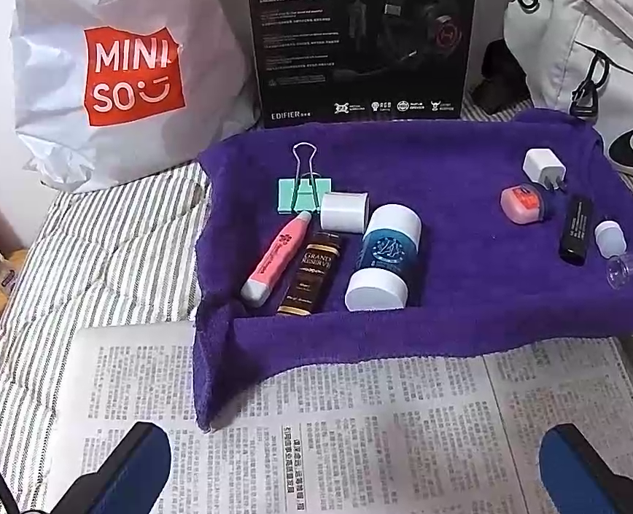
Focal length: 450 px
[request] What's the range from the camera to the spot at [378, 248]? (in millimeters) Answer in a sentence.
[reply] From the viewpoint of this photo, the spot at [378, 248] is 270 mm away.
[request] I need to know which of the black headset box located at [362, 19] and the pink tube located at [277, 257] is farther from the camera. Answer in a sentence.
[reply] Between the black headset box located at [362, 19] and the pink tube located at [277, 257], the one lying at greater depth is the black headset box.
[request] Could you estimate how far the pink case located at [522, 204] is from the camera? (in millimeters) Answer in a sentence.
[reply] By my estimate, the pink case located at [522, 204] is 316 mm from the camera.
